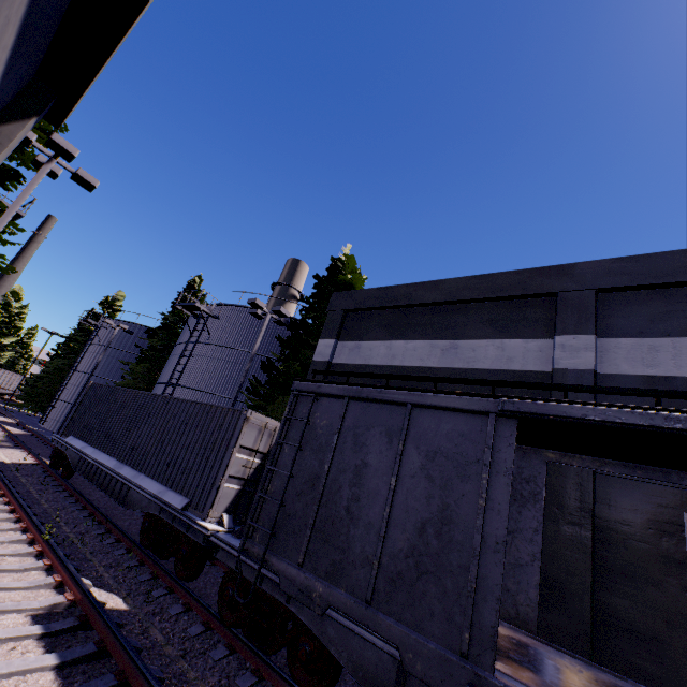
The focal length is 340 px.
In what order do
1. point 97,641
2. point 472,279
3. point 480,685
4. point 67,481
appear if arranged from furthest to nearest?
point 67,481
point 472,279
point 97,641
point 480,685

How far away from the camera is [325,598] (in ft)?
16.9

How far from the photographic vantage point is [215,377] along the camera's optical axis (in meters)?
21.5

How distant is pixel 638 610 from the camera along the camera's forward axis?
22.2 feet

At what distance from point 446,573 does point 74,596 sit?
628 centimetres

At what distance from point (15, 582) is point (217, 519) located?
11.3ft

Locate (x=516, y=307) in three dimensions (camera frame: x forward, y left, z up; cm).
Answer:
(1102, -556, 115)

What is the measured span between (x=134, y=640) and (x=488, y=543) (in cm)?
563

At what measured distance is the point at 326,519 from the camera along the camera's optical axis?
5.75 meters

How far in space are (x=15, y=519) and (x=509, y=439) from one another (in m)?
11.7

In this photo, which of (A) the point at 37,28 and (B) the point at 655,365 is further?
(B) the point at 655,365

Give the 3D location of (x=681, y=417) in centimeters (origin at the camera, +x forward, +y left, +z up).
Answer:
(374, -368, -80)

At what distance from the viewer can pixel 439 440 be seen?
5.28 meters

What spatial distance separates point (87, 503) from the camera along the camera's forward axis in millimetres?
11570

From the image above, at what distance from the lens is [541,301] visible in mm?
10656

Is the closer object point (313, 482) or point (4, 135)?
point (313, 482)

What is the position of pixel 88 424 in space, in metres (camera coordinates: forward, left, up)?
(14.26, 10.58, -3.36)

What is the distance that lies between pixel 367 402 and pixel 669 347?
25.6 ft

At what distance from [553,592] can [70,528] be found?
40.6ft

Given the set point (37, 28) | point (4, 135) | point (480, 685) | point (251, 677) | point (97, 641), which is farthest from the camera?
point (4, 135)

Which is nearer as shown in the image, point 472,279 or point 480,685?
point 480,685

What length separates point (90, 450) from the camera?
12.7 m

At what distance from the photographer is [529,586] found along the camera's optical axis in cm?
615
